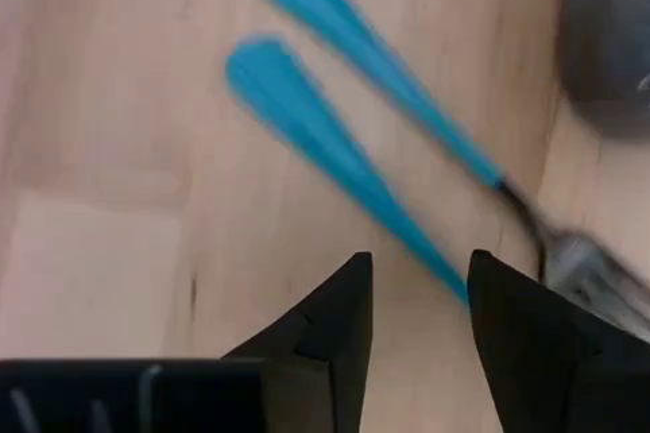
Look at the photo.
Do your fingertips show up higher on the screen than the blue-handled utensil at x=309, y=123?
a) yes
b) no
b

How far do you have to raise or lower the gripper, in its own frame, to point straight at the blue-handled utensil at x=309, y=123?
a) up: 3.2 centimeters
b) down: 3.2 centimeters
a

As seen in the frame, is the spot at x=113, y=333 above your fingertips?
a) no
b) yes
a

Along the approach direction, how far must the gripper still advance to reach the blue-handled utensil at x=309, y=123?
1.8 centimeters

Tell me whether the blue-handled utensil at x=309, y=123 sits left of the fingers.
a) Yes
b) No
a

